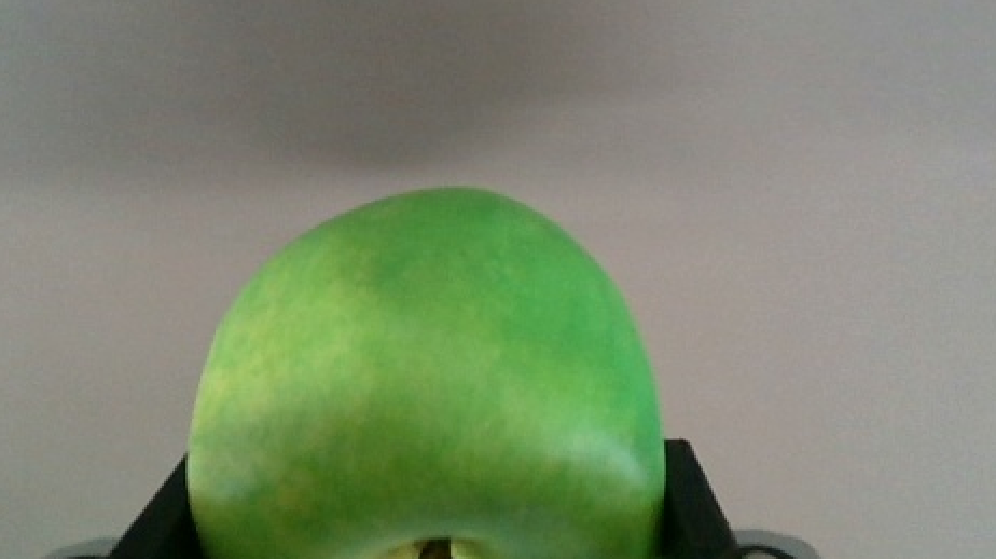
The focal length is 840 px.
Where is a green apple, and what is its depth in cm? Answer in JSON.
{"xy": [427, 467], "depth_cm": 11.3}
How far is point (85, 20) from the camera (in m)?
0.308
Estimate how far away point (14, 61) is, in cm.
32.4
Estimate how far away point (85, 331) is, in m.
0.425
